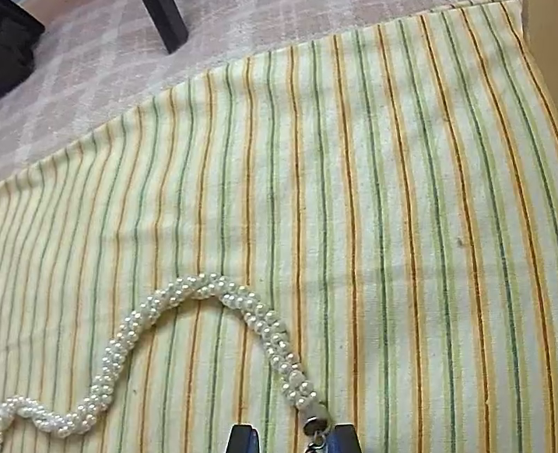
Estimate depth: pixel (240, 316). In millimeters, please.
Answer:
About 152 millimeters.
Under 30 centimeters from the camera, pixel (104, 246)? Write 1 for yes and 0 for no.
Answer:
1
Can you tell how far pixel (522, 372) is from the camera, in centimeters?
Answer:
About 11.2 centimeters.
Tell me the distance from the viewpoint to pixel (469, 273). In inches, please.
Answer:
About 5.1 inches.
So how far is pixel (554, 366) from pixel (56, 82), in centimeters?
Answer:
About 30.4 centimeters.
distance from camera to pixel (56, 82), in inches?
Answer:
About 10.9 inches.
